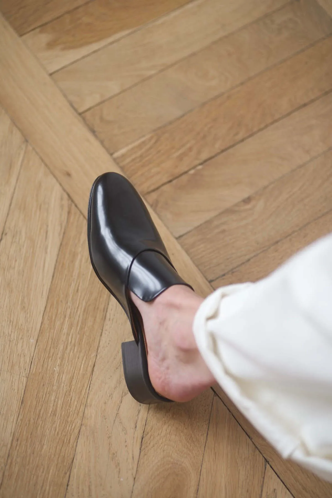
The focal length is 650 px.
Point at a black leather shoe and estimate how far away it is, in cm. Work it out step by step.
Position in the image: (127, 266)
Opposite edges: (113, 172), (151, 402)
Span in pixels = sqrt((151 - 113)**2 + (402 - 172)**2) = 233 px
Real span ~ 25.0 cm
Distance from the camera = focal length * real span / span in pixels = 650 * 25.0 / 233 = 69.7 cm
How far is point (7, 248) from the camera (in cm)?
76.0
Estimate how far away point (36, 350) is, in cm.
72.6
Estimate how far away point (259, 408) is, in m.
0.49
